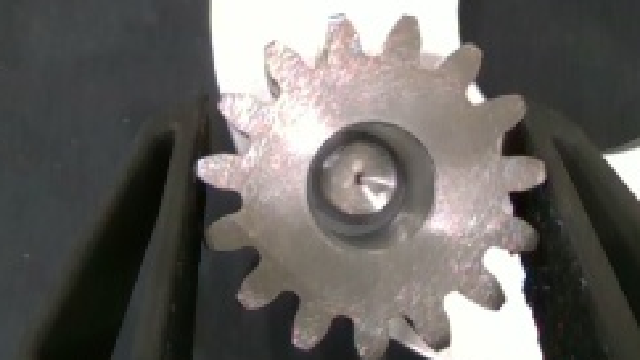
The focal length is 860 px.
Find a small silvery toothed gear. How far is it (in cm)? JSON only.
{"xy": [374, 178], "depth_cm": 11.0}
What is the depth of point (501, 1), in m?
0.164
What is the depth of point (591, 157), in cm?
10.5
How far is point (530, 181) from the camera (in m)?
0.105
